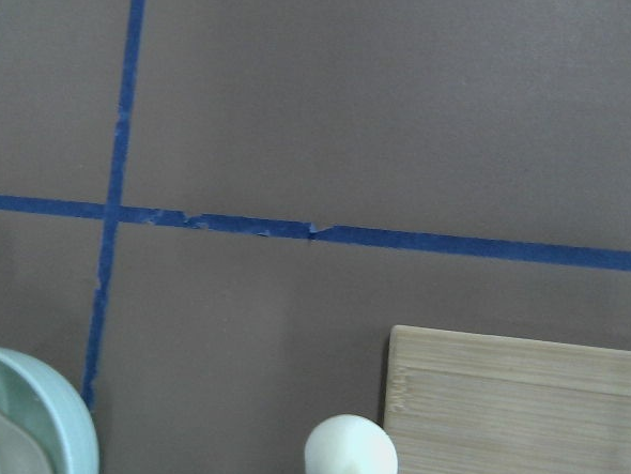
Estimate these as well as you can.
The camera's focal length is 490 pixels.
**depth from camera for the spot at pixel 0,151
Roughly is fine.**
33 cm.

**checking depth order, the spot at pixel 463,299 or the spot at pixel 25,329 nearer the camera?**
The spot at pixel 463,299.

**What's the distance from my viewpoint to the spot at pixel 417,135? Roughly is fine.**
28 cm.

